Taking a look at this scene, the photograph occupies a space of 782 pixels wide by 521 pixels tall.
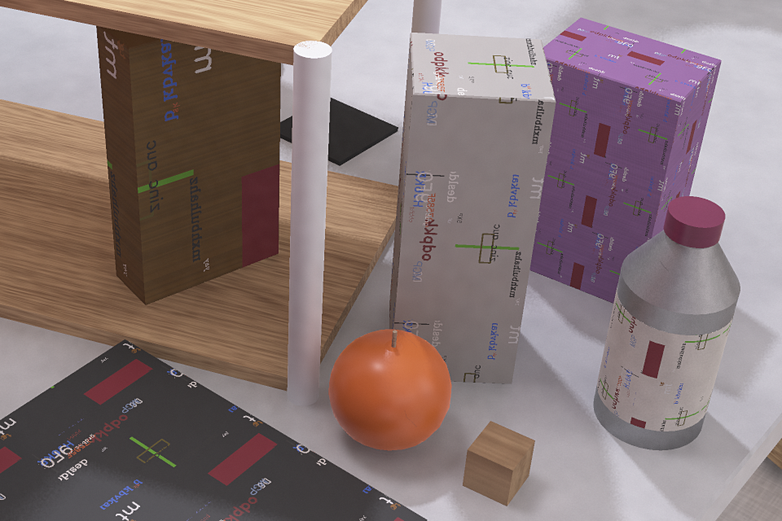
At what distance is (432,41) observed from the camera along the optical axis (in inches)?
27.37

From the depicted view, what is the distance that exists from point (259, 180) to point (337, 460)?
0.192 meters

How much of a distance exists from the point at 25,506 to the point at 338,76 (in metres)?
0.534

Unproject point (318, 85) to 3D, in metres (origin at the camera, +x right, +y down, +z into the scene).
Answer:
(-0.035, -0.085, 0.613)

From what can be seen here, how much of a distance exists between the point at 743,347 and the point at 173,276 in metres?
0.362

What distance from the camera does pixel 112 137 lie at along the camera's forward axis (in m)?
0.737

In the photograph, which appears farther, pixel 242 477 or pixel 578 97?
pixel 578 97

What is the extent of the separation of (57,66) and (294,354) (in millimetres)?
458

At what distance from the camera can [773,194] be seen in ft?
3.141

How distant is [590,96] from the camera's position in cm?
76.6

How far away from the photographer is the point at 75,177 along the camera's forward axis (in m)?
0.897

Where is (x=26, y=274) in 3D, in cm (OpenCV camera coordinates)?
(-23.1, 0.9, 80.2)

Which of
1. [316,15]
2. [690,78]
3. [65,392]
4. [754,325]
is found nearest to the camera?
[316,15]

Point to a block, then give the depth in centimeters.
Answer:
(498, 463), 66.8 centimeters

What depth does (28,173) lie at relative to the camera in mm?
897

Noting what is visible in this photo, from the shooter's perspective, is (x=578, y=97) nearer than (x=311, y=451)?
No

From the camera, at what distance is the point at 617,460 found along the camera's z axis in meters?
0.714

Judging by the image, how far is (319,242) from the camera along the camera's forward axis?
0.671m
